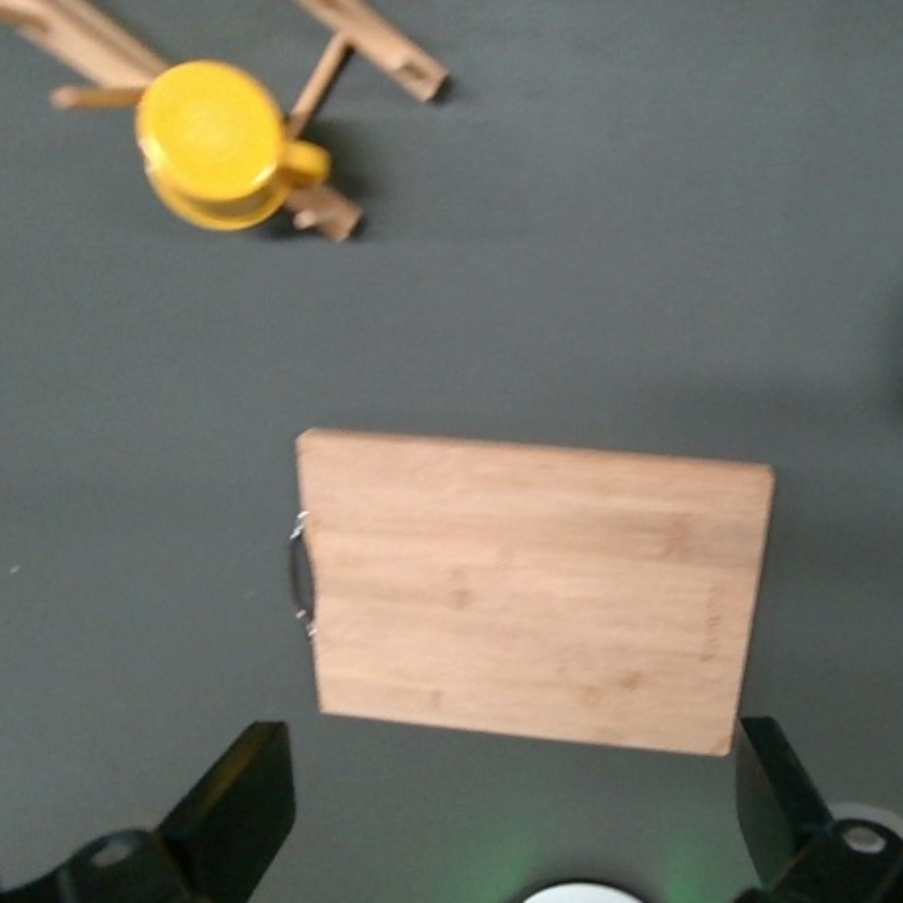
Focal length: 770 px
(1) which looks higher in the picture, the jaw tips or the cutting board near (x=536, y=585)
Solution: the cutting board near (x=536, y=585)
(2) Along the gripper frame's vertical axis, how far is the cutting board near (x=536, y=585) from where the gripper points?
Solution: 4.9 centimeters down
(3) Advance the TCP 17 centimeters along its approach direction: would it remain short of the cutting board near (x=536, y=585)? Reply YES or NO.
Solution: YES
